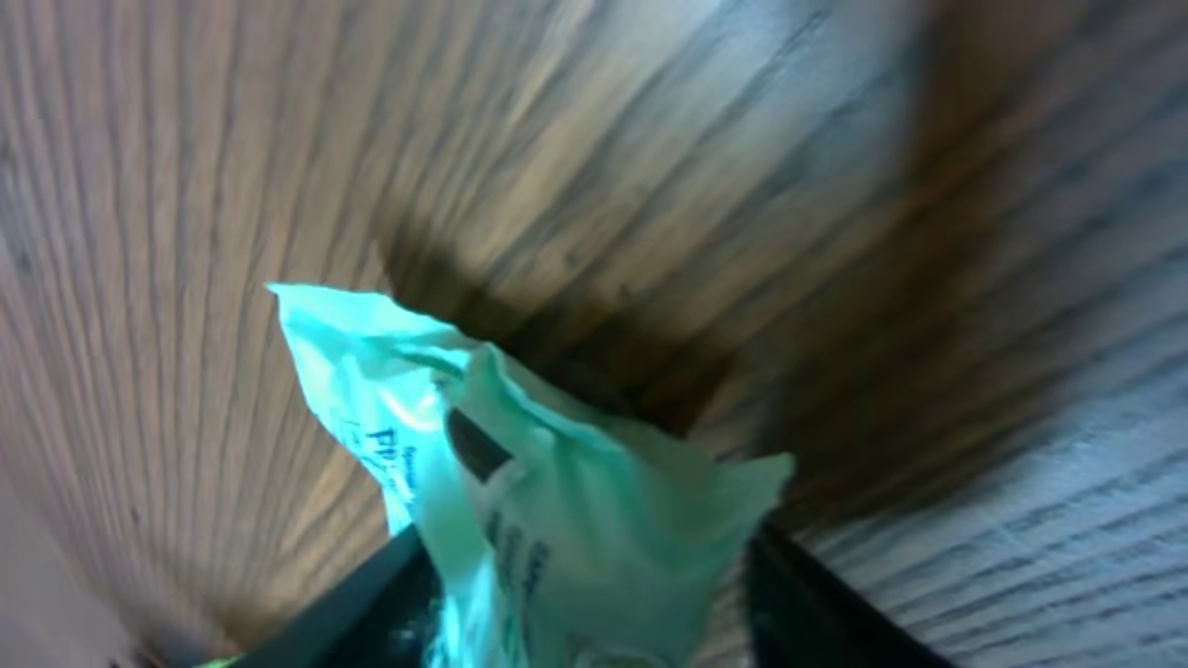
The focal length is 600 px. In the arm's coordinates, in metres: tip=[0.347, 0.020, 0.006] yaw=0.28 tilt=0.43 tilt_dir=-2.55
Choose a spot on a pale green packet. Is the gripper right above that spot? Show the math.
Pale green packet: pixel (587, 522)
Spot straight below the gripper: (623, 486)
Gap right in the picture: about 0.004 m
Gap up in the picture: about 0.017 m (as if seen from straight overhead; perspective puts the point's pixel below the landing spot)
Picture right, in the arm's axes = (cos(yaw), sin(yaw)) = (cos(0.28), sin(0.28)) = (0.961, 0.276)
Picture up, in the arm's axes = (-sin(yaw), cos(yaw)) = (-0.276, 0.961)
Move = gap right * picture right + gap up * picture up = 0.004 * (0.961, 0.276) + 0.017 * (-0.276, 0.961) = (-0.001, 0.017) m
Goal = tip + move = (0.347, 0.020) + (-0.001, 0.017) = (0.346, 0.037) m
Length of the move = sqrt((-0.001)^2 + 0.017^2) = 0.017 m
Lined up (within 0.02 m)? 0.017 < 0.02, so yes
